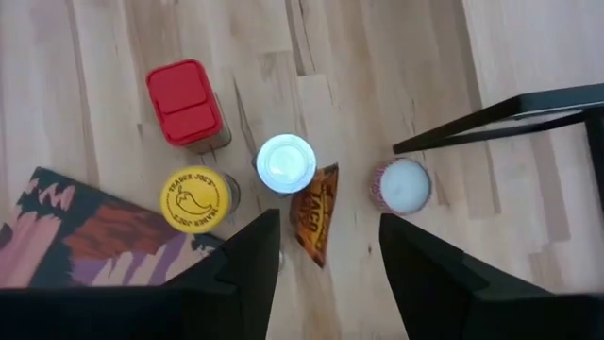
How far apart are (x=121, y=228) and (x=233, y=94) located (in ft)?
0.583

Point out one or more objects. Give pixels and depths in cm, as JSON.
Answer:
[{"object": "yellow-topped jar", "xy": [196, 199], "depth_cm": 21.7}, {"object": "white-topped jar", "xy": [286, 162], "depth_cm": 22.8}, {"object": "orange-labelled pack", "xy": [313, 212], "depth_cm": 26.0}, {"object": "red-topped tin", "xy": [187, 102], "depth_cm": 24.7}, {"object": "black shelf leg", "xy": [511, 112], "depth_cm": 18.3}, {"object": "small white-lidded jar", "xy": [402, 184], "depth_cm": 31.7}]

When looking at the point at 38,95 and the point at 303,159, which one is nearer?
the point at 303,159

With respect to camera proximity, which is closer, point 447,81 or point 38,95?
point 38,95

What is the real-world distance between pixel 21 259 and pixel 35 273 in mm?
18

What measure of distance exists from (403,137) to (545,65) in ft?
0.504

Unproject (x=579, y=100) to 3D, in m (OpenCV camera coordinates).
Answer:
(0.164, -0.042, 0.180)

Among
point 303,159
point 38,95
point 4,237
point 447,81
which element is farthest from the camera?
point 447,81

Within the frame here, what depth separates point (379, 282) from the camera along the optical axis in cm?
34.1

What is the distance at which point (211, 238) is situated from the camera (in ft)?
1.034

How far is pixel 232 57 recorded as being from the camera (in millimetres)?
336

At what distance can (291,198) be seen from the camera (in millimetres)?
336

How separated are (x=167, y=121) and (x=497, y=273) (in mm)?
242

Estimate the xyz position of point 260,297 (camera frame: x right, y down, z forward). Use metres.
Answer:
(-0.011, 0.032, 0.077)

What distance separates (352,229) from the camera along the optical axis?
1.117ft

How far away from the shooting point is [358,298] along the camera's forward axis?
33.7 centimetres

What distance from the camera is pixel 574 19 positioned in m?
0.222

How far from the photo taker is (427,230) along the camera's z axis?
352 mm
